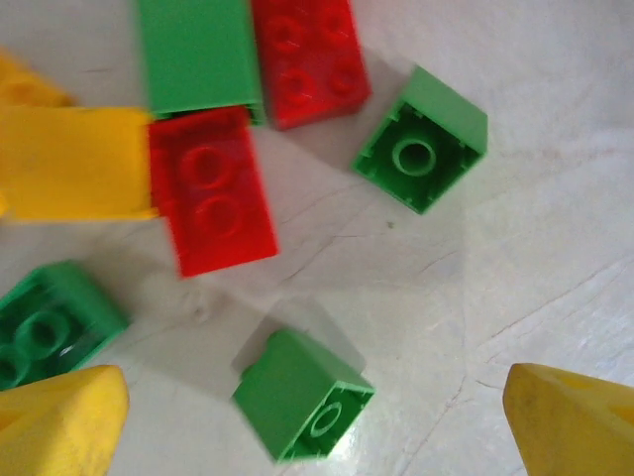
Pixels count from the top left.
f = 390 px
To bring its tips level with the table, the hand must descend 2.2 in.
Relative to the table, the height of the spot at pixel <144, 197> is 1.2 in.
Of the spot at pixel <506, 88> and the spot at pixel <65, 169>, the spot at pixel <65, 169> is higher.
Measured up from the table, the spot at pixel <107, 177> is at 1.2 in.
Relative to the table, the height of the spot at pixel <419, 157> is 0.6 in.
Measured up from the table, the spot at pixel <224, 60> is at 1.2 in.
